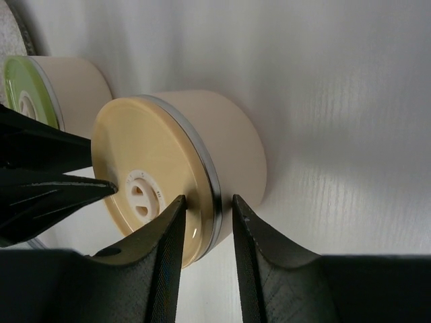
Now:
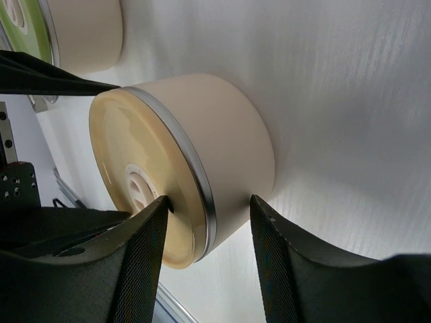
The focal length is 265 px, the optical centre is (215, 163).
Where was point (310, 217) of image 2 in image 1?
hidden
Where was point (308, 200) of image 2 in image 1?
hidden
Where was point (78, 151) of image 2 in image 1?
hidden
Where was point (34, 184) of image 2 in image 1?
moved
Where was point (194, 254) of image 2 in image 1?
moved
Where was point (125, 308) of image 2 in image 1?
on the gripper
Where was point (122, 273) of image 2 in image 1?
on the gripper
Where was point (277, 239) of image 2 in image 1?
on the gripper
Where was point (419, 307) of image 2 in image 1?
on the gripper
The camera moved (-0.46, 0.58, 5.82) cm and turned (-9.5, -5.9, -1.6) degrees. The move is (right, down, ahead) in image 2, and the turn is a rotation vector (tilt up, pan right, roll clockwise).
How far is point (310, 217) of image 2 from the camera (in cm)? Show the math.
Same point in image 1: hidden, so can't triangulate
Depth ≈ 16.5 cm
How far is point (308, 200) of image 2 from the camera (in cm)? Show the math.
Same point in image 1: hidden, so can't triangulate
Depth ≈ 16.1 cm
